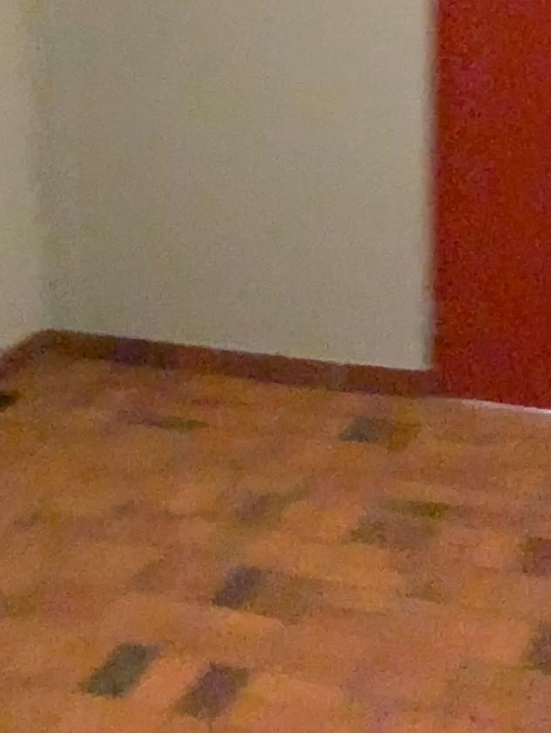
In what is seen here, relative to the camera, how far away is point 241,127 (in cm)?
442

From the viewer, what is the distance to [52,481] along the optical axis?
3863mm

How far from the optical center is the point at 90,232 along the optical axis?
4.70 metres

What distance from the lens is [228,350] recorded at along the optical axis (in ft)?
15.5

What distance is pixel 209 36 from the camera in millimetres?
4362

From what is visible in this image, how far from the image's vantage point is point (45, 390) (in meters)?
4.46

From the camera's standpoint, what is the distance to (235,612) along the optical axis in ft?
10.5

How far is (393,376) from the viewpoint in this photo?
454 centimetres

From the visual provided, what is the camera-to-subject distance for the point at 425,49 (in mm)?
4139
